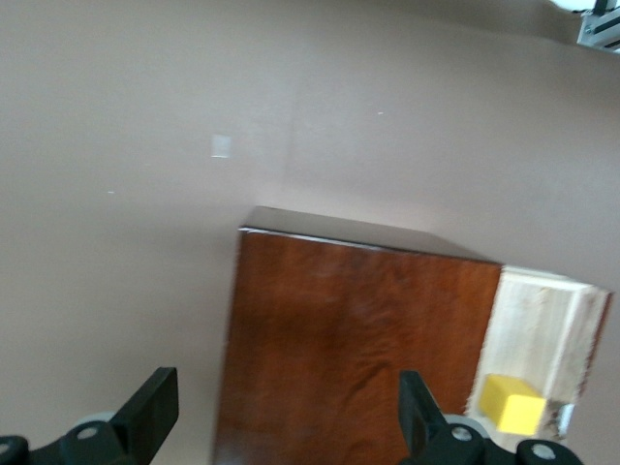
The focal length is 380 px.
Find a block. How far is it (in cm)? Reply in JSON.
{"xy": [511, 404], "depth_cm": 43.5}
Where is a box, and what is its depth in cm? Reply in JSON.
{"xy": [358, 330], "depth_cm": 36.0}
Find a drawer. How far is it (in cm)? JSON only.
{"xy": [542, 330], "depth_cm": 46.7}
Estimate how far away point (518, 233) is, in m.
0.582
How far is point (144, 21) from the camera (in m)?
0.484
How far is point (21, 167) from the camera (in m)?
0.500
